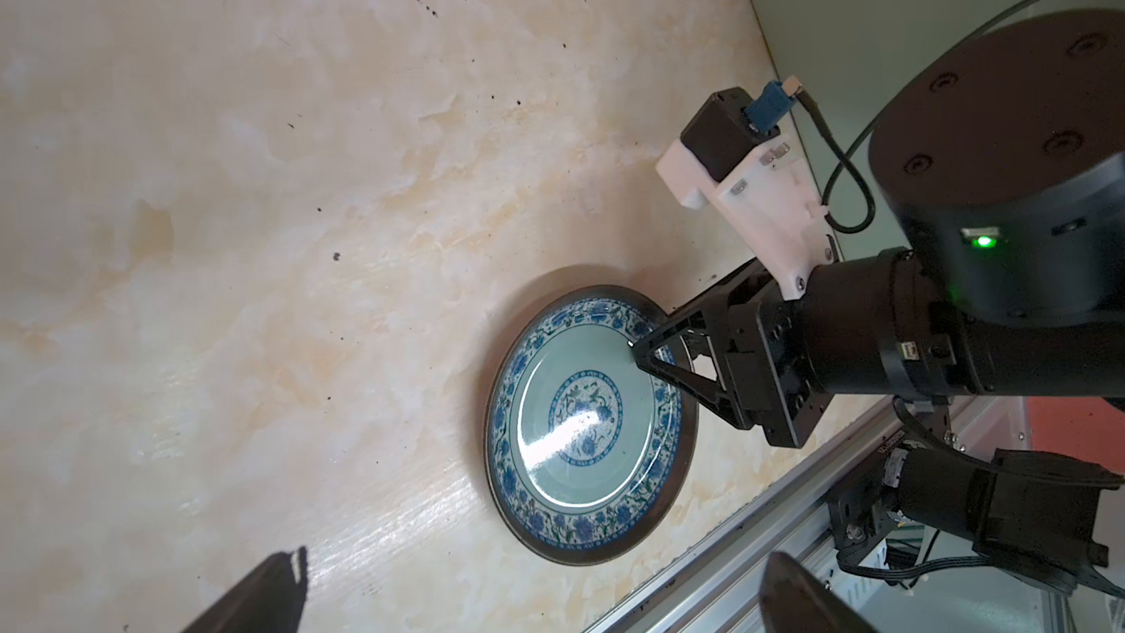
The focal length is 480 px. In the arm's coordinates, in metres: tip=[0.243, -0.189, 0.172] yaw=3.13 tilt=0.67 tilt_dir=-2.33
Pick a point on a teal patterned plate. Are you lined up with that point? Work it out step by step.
Teal patterned plate: pixel (589, 425)
Spot straight below the gripper: (378, 413)
Offset right in the image ~ 0.123 m
Offset up in the image ~ -0.019 m
Image right, in the arm's axes = (cos(yaw), sin(yaw)) = (cos(3.13), sin(3.13)) = (-1.000, 0.012)
Image up, in the arm's axes = (-sin(yaw), cos(yaw)) = (-0.012, -1.000)
Move = offset right * image right + offset up * image up = 0.123 * (-1.000, 0.012) + (-0.019) * (-0.012, -1.000) = (-0.123, 0.020) m
Goal = tip + move = (0.243, -0.189) + (-0.123, 0.020) = (0.120, -0.169) m
Length of the move = sqrt((-0.123)**2 + 0.020**2) = 0.125 m
Lined up (within 0.02 m)? 0.125 >= 0.02, so no
